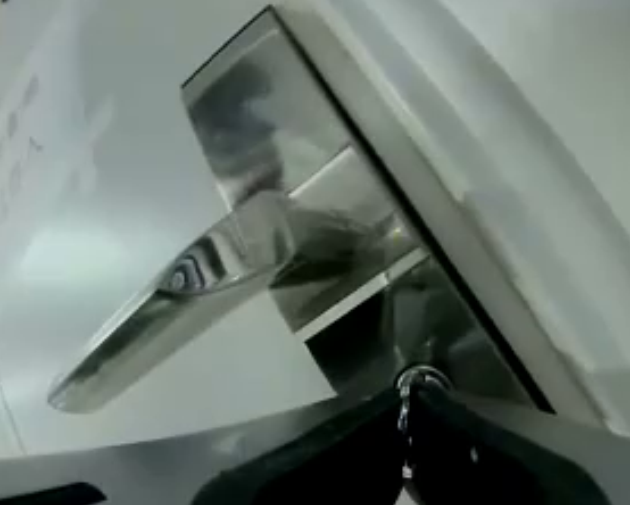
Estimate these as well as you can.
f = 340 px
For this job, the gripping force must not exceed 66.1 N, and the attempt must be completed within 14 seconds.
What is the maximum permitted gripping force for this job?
66.1 N
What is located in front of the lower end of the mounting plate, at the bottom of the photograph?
The dark gripper fingers are in front of the lower end of the plate.
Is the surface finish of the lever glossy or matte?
Glossy
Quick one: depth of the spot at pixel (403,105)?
About 10.2 centimeters
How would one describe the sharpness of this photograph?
Somewhat soft and blurry
